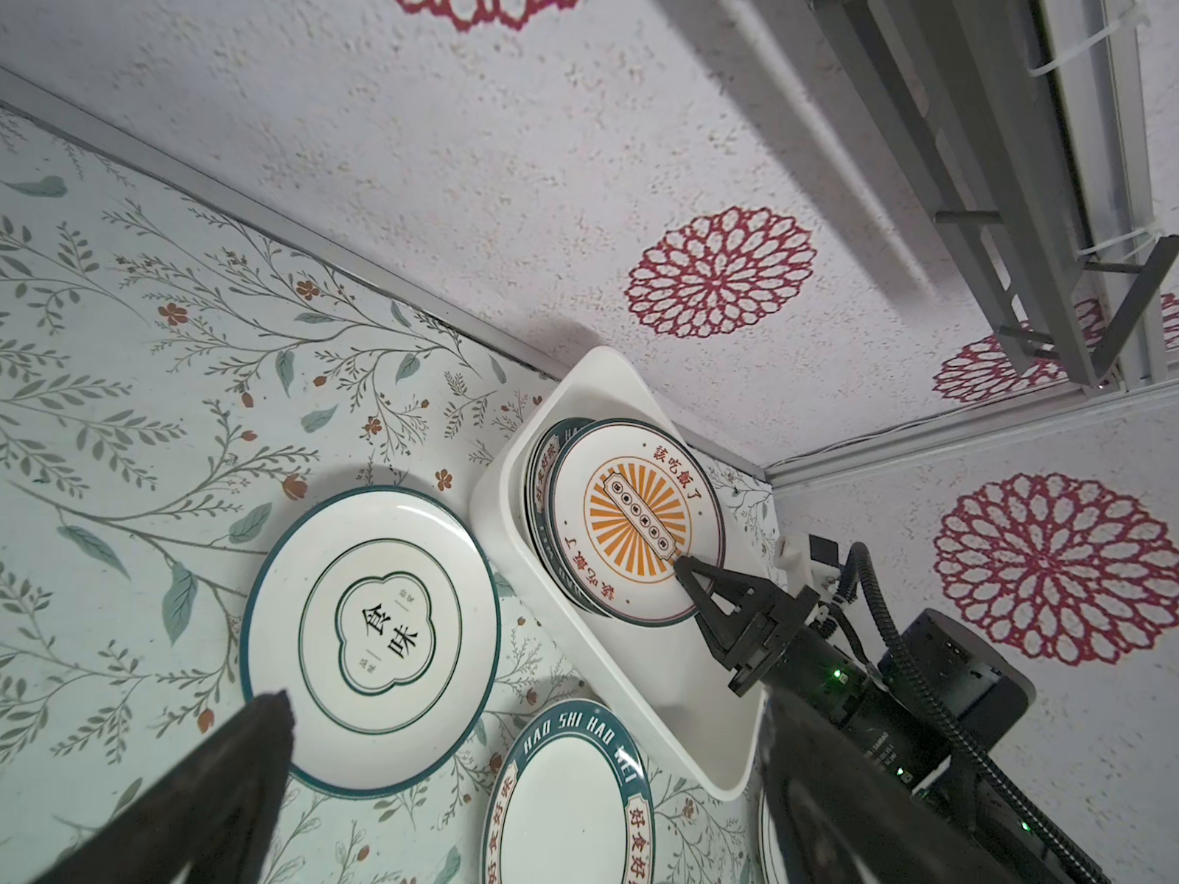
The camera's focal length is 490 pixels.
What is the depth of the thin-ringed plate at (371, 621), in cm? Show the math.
Physical span ~ 18.2 cm
Opposite edges: (299, 520), (447, 757)
Apparent span = sqrt((447 - 299)**2 + (757 - 520)**2) = 279 px
Depth = focal length * physical span / apparent span = 490 * 18.2 / 279 = 32.0 cm
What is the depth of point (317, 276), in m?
0.389
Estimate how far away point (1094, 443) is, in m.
0.586
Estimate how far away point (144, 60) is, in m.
0.296
